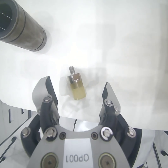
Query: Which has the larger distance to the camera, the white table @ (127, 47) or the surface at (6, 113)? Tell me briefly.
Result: That would be the surface at (6, 113).
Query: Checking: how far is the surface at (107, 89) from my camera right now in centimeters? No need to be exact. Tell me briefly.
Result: About 11 cm from the camera.
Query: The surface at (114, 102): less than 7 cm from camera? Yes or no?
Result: no
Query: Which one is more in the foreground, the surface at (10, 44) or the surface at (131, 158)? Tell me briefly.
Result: Going with the surface at (131, 158).
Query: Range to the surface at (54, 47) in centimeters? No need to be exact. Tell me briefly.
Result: 14 cm or so.
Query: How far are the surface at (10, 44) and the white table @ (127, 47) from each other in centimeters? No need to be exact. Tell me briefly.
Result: Around 24 cm.
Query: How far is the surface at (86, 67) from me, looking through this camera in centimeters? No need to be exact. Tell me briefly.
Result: It's 15 cm away.
